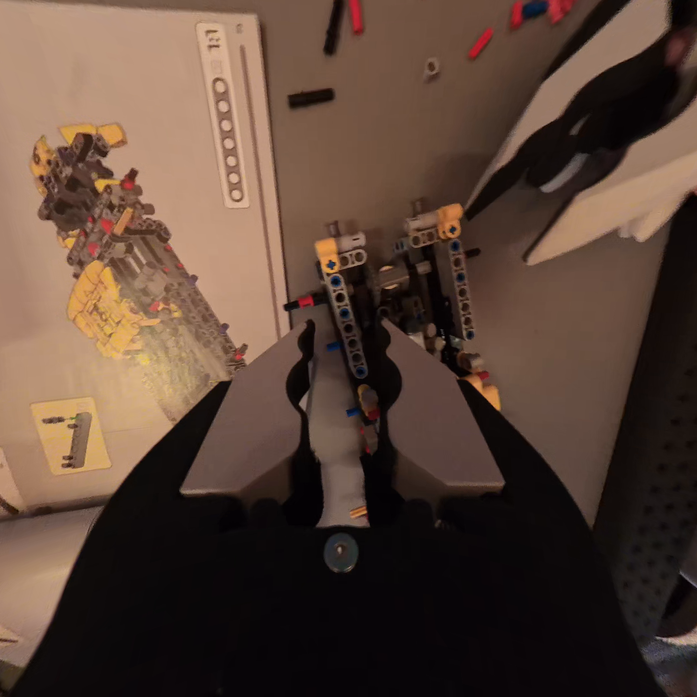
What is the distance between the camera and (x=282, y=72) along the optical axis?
0.151m

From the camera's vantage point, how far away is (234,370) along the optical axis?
0.594 ft

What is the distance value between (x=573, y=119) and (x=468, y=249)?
75 mm

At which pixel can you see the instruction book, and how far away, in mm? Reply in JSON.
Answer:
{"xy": [132, 226], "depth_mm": 154}

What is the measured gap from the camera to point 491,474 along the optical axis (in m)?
0.066

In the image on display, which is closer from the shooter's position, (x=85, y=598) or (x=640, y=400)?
(x=85, y=598)

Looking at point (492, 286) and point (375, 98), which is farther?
point (492, 286)

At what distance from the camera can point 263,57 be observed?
148 mm

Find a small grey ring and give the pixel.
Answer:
[431, 67]

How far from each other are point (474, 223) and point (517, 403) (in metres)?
0.141

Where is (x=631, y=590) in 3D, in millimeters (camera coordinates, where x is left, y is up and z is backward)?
(-275, -236, -285)

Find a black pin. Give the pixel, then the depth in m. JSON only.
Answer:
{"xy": [311, 98], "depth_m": 0.153}

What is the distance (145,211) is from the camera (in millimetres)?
153

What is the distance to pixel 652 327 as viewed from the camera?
0.748ft

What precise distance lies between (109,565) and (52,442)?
0.178 meters

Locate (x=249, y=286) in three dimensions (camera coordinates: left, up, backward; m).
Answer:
(0.058, 0.036, -0.172)

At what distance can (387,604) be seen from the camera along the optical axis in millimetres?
44

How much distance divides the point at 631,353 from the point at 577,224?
19.2 cm

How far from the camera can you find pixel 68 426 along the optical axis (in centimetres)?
17.1

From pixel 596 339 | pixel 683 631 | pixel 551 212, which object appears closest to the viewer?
pixel 551 212

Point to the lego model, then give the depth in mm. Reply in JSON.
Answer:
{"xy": [396, 301], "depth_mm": 166}
